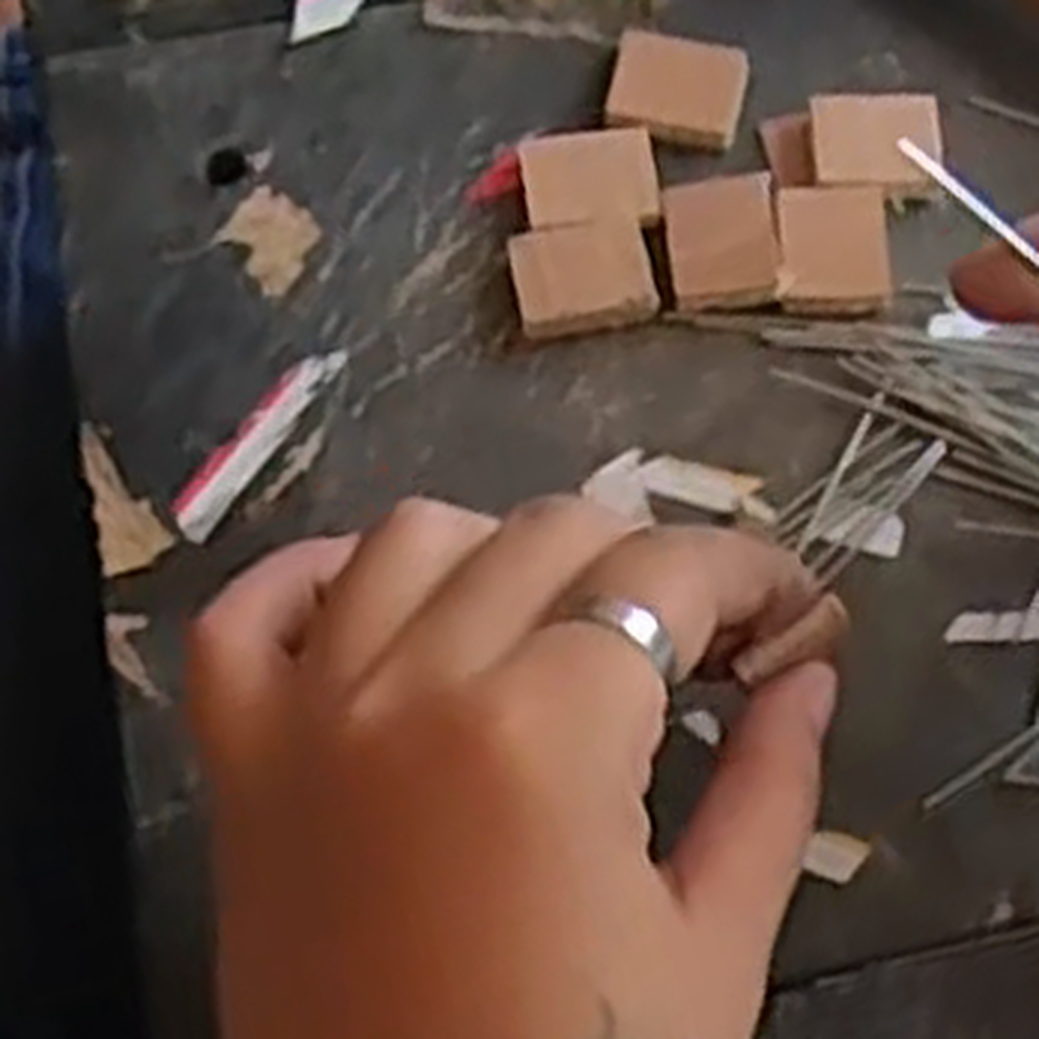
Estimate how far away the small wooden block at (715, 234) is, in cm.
35.9
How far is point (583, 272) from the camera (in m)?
0.353
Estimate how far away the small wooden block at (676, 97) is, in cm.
37.4
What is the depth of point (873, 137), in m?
0.367
